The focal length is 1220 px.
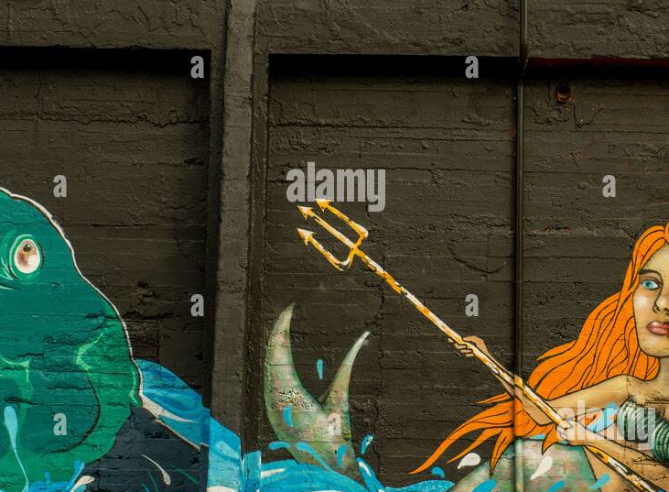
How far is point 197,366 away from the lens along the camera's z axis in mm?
9764

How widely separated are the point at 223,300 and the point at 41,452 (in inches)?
77.2

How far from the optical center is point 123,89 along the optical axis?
1003 cm

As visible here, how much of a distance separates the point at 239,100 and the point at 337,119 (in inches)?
34.3

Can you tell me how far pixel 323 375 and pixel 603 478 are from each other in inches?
92.5

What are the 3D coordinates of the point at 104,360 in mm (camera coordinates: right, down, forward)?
(-1840, 916, 9788)

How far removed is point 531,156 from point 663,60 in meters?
1.30

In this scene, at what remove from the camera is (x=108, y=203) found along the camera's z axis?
9920 mm

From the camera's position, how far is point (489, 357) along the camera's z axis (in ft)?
32.0

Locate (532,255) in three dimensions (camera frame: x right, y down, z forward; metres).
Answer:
(1.60, 0.07, 9.87)

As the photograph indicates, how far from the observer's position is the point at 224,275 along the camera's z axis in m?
9.31

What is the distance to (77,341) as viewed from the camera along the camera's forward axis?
9.81 m

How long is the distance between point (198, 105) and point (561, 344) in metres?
3.52

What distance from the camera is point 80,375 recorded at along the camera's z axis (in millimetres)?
9774

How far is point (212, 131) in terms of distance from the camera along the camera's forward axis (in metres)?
9.72

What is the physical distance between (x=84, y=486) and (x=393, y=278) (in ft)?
9.68

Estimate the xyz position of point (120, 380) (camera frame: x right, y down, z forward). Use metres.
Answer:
(-1.71, 1.07, 9.76)

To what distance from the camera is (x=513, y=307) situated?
9810 mm
